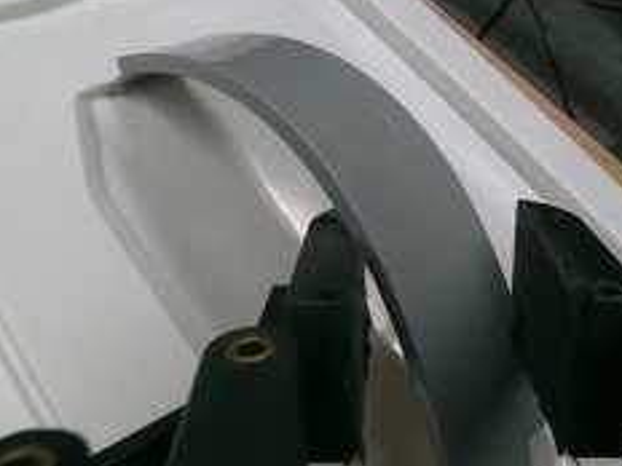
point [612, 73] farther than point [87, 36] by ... 41 in
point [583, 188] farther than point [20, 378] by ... 3 in
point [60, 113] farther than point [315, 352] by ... 9 in
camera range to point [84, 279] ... 10 in
